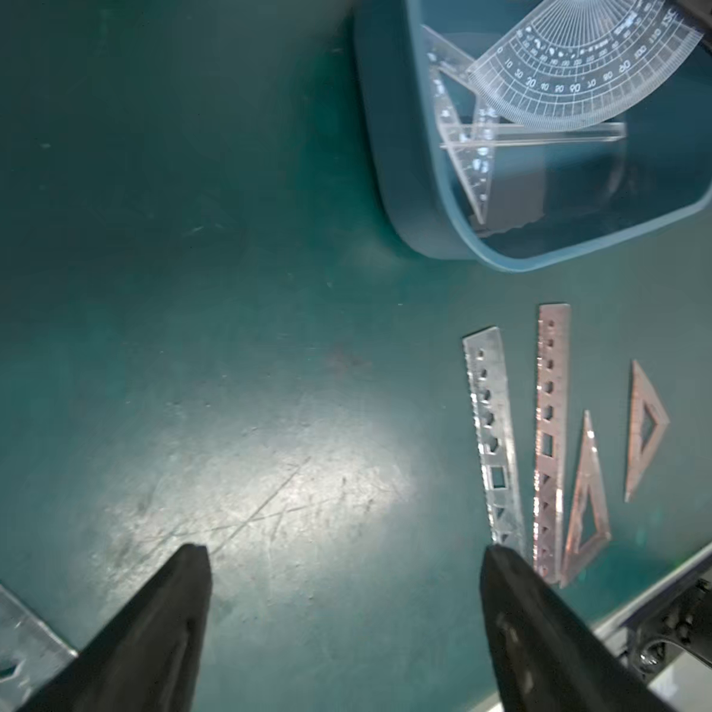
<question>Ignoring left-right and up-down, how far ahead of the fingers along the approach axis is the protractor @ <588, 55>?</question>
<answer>Approximately 14.8 cm.</answer>
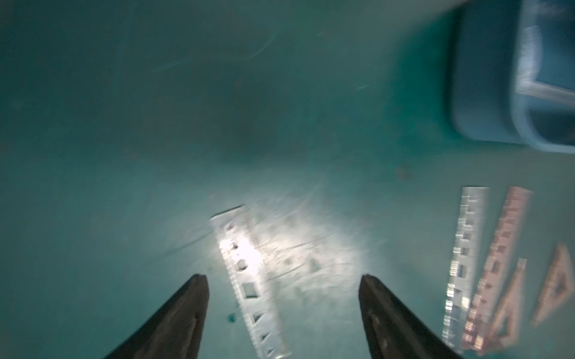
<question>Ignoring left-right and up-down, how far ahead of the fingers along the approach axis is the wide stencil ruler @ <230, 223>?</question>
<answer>Approximately 8.5 cm.</answer>
